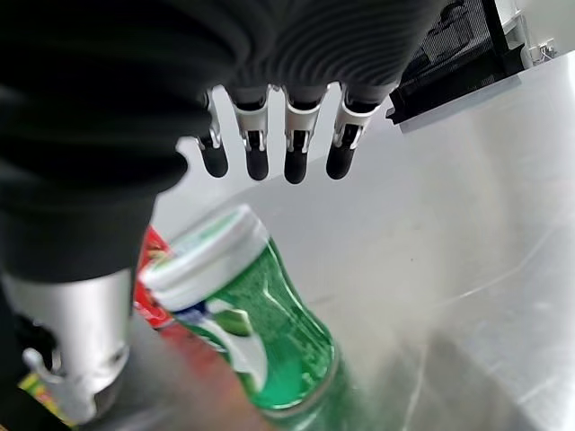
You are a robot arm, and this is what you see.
Between the surface at (84, 302) and the surface at (281, 382), the nearer to the camera turns out to be the surface at (84, 302).
Depth-wise, of the surface at (405, 321) and the surface at (475, 325), the nearer is the surface at (475, 325).
As the crow flies, the surface at (84, 302) to the surface at (475, 325) is 16 cm.
